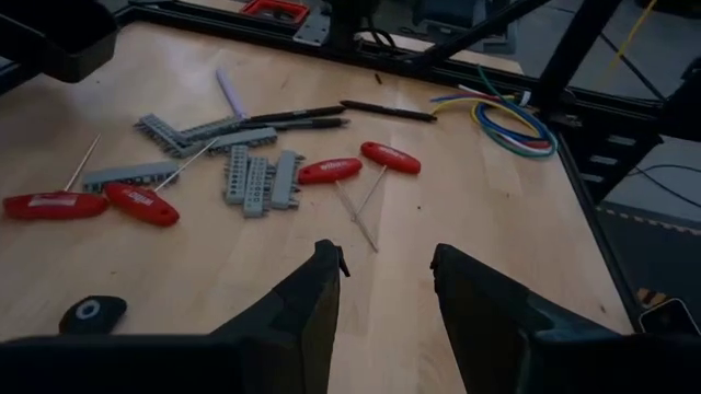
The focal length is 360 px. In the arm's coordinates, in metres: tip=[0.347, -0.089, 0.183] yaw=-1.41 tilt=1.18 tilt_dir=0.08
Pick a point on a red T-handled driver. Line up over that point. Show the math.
Red T-handled driver: pixel (59, 206)
Where the gripper would land: below the image
Error right in the image ≈ -0.239 m
Error up in the image ≈ 0.157 m
Image right, in the arm's axes = (cos(yaw), sin(yaw)) = (cos(-1.41), sin(-1.41)) = (0.160, -0.987)
Image up, in the arm's axes = (-sin(yaw), cos(yaw)) = (0.987, 0.160)
Move = error right · image right + error up · image up = -0.239 · (0.160, -0.987) + 0.157 · (0.987, 0.160) = (0.117, 0.261) m
New position = tip + move = (0.347, -0.089) + (0.117, 0.261) = (0.464, 0.172) m
Length of the move = √(0.117² + 0.261²) = 0.286 m
Lined up to begin with (within 0.02 m)? 0.286 ≥ 0.02, so no
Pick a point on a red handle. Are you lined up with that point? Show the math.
Red handle: pixel (378, 152)
Where the gripper would land: below the image
Error right in the image ≈ 0.052 m
Error up in the image ≈ 0.290 m
Image right, in the arm's axes = (cos(yaw), sin(yaw)) = (cos(-1.41), sin(-1.41)) = (0.160, -0.987)
Image up, in the arm's axes = (-sin(yaw), cos(yaw)) = (0.987, 0.160)
Move = error right · image right + error up · image up = 0.052 · (0.160, -0.987) + 0.290 · (0.987, 0.160) = (0.295, -0.005) m
New position = tip + move = (0.347, -0.089) + (0.295, -0.005) = (0.642, -0.094) m
Length of the move = √(0.295² + (-0.005)²) = 0.295 m
Lined up (within 0.02 m)? 0.295 ≥ 0.02, so no
